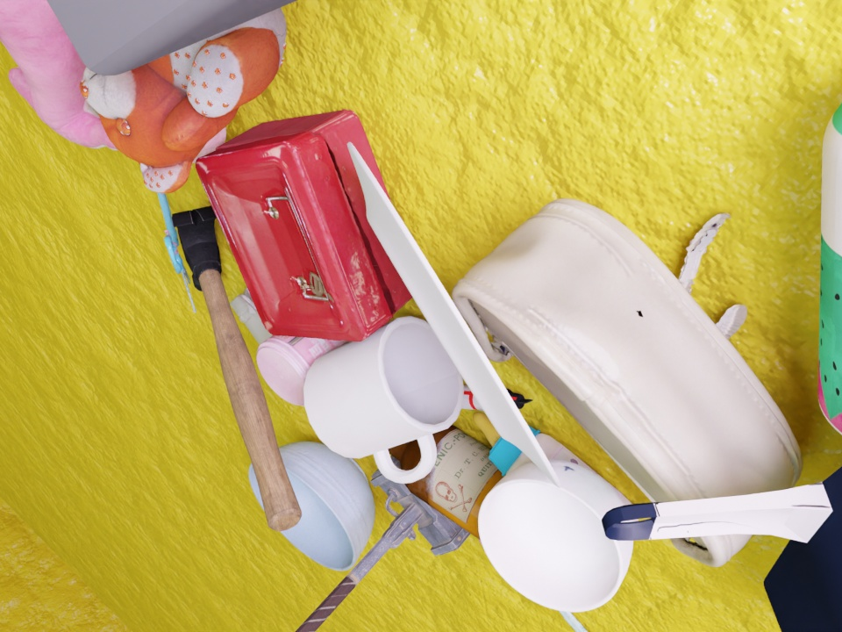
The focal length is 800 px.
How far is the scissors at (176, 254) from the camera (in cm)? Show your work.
Edge pixels: (160, 192), (192, 311)
True size across the line of sight ≈ 12.0 cm
Size in pixels = √((192 - 160)² + (311 - 192)²) = 123 px
Distance from the camera = focal length · true size / size in pixels = 800 · 12.0 / 123 = 78.0 cm
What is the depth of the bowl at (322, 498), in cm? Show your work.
Edge pixels: (323, 445), (324, 567)
True size across the line of sight ≈ 13.0 cm
Size in pixels = √((324 - 323)² + (567 - 445)²) = 122 px
Distance from the camera = focal length · true size / size in pixels = 800 · 13.0 / 122 = 85.2 cm
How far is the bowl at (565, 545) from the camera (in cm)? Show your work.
Edge pixels: (480, 543), (633, 543)
True size across the line of sight ≈ 10.6 cm
Size in pixels = 633 - 480 = 153 px
Distance from the camera = focal length · true size / size in pixels = 800 · 10.6 / 153 = 55.4 cm
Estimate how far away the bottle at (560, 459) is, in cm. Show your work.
Edge pixels: (473, 416), (629, 503)
True size across the line of sight ≈ 13.7 cm
Size in pixels = √((629 - 473)² + (503 - 416)²) = 179 px
Distance from the camera = focal length · true size / size in pixels = 800 · 13.7 / 179 = 61.2 cm
